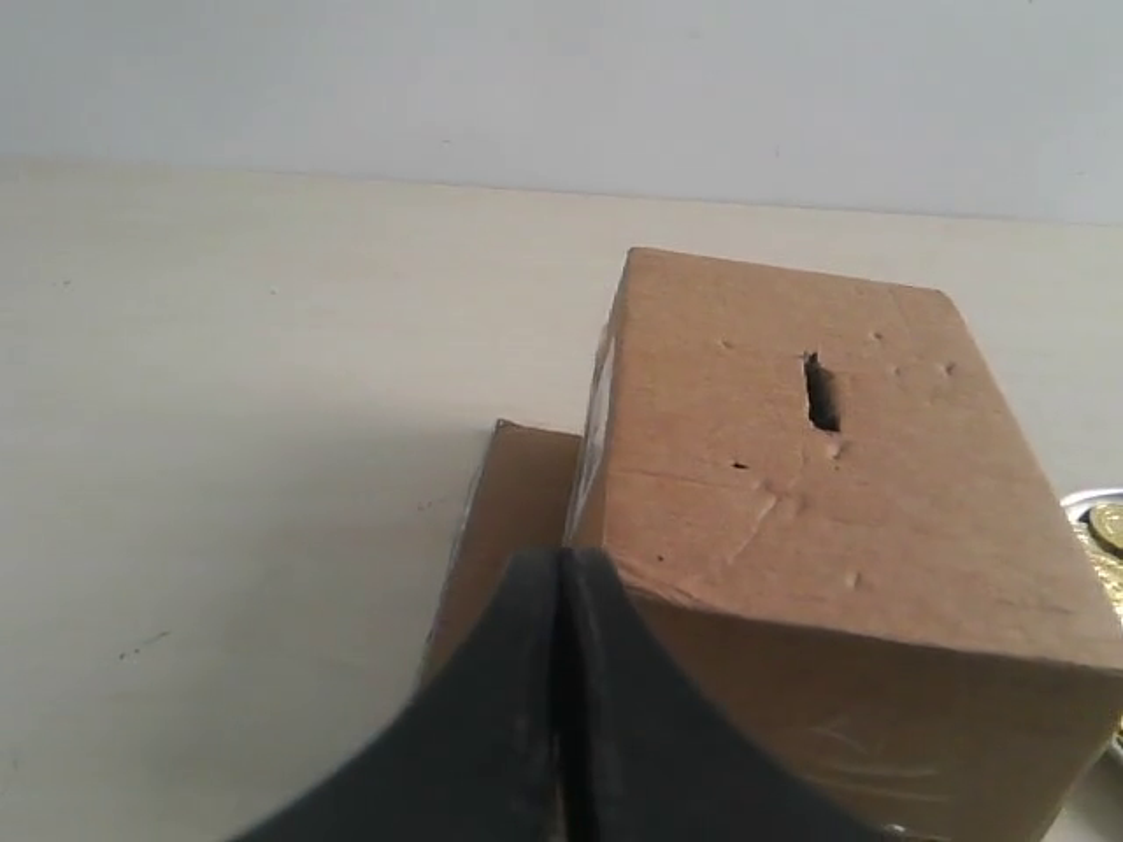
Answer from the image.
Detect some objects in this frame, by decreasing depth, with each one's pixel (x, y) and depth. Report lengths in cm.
1. silver metal bowl: [1076, 506]; 40.1 cm
2. gold coin: [1106, 518]; 39.6 cm
3. brown cardboard box: [520, 495]; 38.4 cm
4. brown cardboard box: [818, 492]; 24.8 cm

